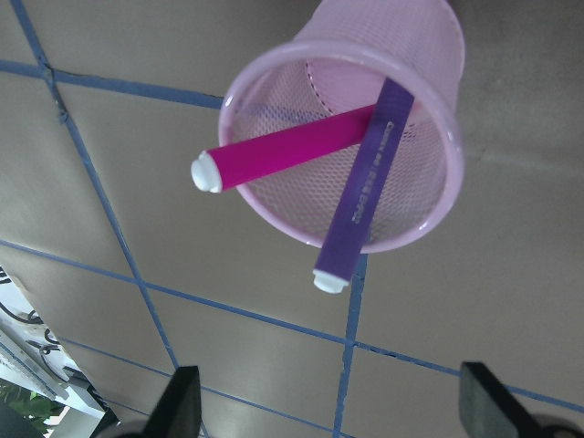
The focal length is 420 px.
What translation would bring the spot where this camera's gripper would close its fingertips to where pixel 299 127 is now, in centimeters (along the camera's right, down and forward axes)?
(-1.0, -9.5, 1.0)

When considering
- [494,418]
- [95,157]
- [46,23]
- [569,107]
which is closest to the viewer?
[494,418]

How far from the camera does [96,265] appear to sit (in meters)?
0.479

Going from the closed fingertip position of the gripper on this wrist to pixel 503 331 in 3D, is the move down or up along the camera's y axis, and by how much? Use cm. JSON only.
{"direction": "down", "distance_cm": 2.9}

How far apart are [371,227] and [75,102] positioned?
254 millimetres

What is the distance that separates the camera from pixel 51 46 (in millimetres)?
286

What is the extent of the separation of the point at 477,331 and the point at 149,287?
33.7cm

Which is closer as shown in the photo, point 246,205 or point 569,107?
point 569,107

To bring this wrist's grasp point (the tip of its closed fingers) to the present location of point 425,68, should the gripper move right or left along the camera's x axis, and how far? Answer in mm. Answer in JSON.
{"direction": "right", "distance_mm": 31}

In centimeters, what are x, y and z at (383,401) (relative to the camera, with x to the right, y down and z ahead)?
(10.0, 20.3, 47.5)

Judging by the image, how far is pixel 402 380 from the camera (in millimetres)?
429

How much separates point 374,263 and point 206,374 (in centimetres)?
37.1

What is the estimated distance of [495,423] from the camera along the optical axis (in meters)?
0.119

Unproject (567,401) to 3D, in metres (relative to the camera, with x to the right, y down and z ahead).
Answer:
(0.236, 0.156, 0.365)

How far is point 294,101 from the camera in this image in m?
0.207

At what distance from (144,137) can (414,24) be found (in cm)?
22.3

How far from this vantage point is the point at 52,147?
36.0 centimetres

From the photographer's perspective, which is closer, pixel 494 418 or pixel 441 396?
pixel 494 418

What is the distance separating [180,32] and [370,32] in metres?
0.150

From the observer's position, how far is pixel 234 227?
1.157 feet

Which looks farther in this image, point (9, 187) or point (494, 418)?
point (9, 187)

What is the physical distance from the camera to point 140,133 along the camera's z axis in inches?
12.35

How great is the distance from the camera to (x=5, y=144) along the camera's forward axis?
37.8 cm

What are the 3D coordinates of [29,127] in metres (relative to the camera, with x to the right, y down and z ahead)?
(-0.220, -0.078, 0.351)

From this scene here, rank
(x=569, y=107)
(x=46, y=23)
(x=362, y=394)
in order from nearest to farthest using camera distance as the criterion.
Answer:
1. (x=569, y=107)
2. (x=46, y=23)
3. (x=362, y=394)

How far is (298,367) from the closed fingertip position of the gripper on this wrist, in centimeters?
34.3

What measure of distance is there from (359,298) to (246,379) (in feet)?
0.878
